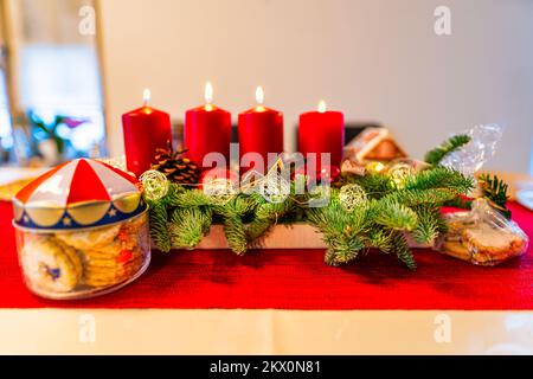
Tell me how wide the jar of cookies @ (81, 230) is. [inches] 6.7
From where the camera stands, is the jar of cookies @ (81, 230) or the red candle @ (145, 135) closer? jar of cookies
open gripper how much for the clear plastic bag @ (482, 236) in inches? 4.6
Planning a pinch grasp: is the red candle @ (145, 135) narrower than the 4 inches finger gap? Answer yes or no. Yes.
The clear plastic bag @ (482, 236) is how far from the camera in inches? 30.1
